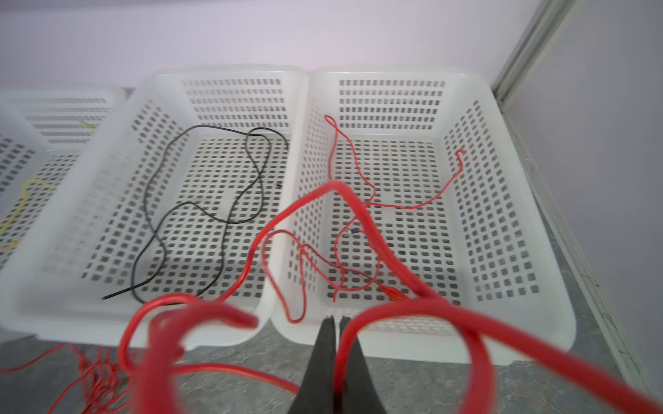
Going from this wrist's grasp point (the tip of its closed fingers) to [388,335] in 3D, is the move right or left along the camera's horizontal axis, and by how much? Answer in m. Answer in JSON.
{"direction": "right", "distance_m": 0.045}

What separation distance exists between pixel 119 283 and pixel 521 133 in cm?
69.7

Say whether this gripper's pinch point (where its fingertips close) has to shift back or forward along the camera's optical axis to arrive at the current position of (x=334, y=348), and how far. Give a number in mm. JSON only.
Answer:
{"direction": "back", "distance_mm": 19}

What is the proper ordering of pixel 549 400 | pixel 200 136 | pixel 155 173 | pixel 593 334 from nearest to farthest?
pixel 549 400 → pixel 593 334 → pixel 155 173 → pixel 200 136

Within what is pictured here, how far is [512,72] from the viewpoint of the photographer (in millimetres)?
444

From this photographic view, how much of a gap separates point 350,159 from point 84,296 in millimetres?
376

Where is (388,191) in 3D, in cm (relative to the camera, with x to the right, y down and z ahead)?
(8.5, -1.0, 36.4)

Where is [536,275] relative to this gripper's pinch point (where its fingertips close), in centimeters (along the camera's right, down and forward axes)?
(18.9, 1.7, 12.3)

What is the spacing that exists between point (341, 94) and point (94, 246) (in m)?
0.378

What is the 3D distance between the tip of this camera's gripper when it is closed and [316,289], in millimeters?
212

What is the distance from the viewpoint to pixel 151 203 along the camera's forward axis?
0.344m

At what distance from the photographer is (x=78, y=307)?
24.2cm

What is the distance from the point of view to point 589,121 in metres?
0.340

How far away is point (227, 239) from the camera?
0.335 meters

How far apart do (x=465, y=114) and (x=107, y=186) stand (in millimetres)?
500

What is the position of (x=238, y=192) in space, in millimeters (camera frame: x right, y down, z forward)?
(-155, -10, 372)

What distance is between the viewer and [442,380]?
0.260 m

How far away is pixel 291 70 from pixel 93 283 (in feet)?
1.174

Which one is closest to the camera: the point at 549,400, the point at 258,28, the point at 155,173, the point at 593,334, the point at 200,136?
the point at 549,400

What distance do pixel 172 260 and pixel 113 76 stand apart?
377 millimetres

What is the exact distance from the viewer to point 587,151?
0.346 meters

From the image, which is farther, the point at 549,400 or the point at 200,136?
the point at 200,136

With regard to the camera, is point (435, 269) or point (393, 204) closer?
point (435, 269)

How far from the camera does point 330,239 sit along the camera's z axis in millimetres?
331

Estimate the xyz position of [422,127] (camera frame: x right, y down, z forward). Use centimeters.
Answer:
(15.4, -11.7, 40.7)

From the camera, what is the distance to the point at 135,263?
313 mm
